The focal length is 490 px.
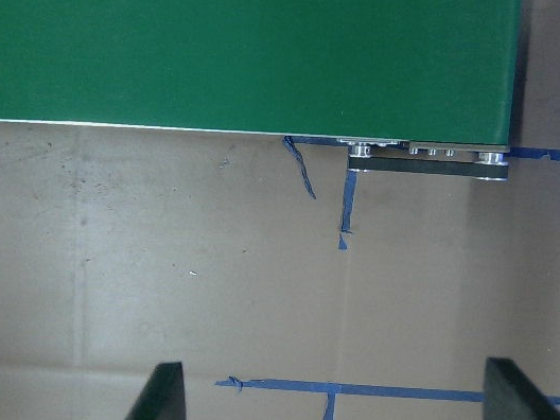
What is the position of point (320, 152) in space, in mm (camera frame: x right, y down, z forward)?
(38, -53, 449)

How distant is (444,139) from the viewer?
37.3cm

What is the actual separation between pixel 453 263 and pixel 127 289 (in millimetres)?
310

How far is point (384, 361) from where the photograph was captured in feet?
1.57

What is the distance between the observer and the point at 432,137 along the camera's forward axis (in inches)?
14.68

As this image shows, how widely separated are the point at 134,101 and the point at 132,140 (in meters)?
0.08

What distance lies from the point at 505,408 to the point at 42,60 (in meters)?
0.38

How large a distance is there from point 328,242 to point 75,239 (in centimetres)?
23.7

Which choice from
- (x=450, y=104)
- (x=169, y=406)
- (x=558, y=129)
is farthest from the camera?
(x=558, y=129)

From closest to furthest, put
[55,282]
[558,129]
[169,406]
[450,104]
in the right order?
[169,406] → [450,104] → [558,129] → [55,282]

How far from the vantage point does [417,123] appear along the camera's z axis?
1.220 ft

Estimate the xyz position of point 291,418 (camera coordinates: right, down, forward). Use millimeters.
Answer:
(11, 205, 490)

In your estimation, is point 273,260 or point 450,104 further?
point 273,260

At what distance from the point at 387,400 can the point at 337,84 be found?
31.0 centimetres

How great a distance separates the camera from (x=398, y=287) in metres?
0.47

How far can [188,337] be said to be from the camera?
481 mm

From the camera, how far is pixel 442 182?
449mm

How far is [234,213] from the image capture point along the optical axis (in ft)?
1.51

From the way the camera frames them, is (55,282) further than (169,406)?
Yes

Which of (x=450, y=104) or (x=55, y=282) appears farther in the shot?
(x=55, y=282)

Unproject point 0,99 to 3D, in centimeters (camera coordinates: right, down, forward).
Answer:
(-21.5, -8.6, 38.2)

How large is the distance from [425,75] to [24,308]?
1.383ft

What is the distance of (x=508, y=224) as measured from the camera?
453mm
